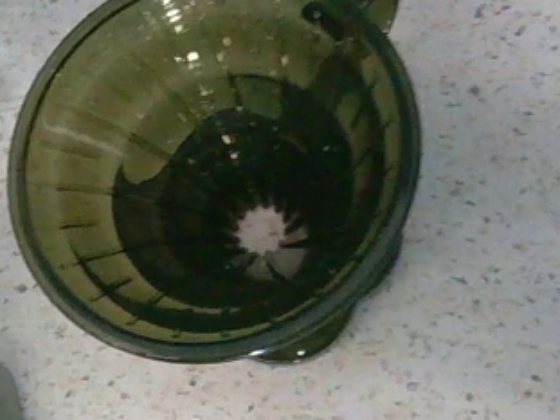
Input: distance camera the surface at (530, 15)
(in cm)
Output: The surface at (530, 15) sits about 26 centimetres away.
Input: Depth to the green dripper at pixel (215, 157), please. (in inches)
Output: I'd say 9 inches.
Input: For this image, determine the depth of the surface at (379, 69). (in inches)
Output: Around 7 inches.
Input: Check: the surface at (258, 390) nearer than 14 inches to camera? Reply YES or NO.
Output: YES
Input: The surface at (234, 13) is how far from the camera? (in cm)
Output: Somewhere near 20 centimetres.
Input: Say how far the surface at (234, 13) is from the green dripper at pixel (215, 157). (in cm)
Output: It's about 5 centimetres.
